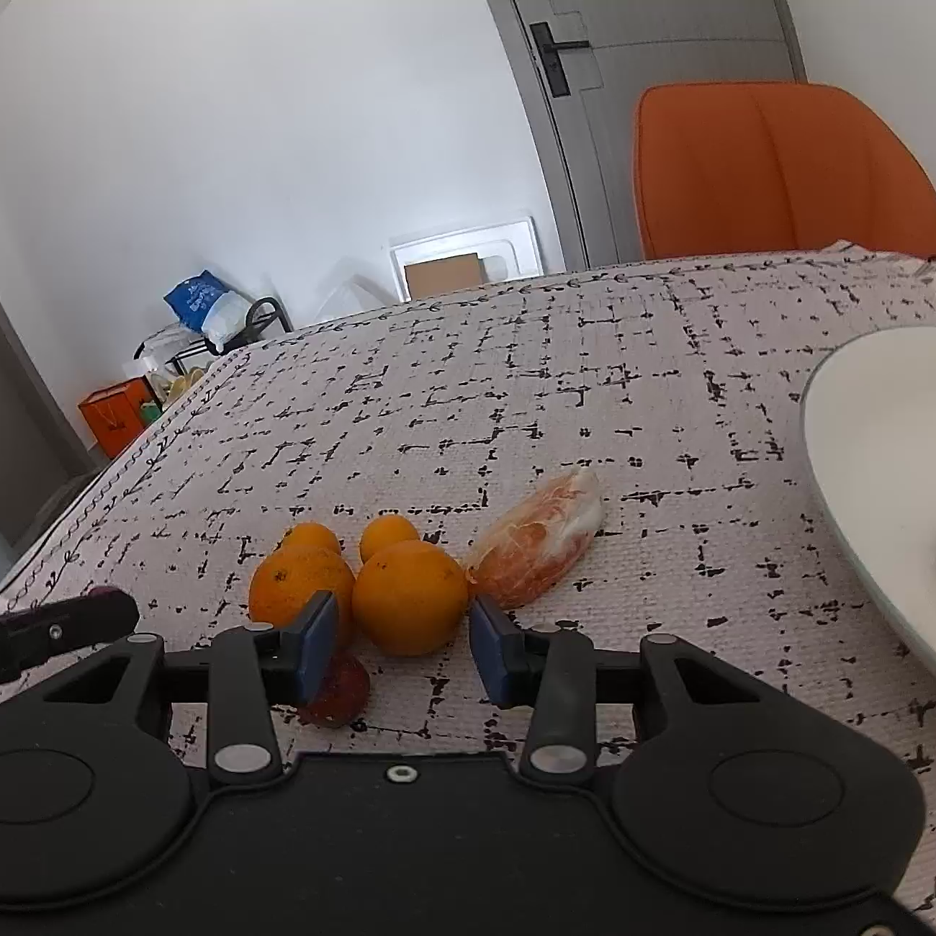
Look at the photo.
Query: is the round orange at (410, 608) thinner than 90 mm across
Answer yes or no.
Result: Yes
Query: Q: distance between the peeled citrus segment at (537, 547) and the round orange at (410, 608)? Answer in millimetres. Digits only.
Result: 47
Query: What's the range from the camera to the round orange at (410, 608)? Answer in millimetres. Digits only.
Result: 157
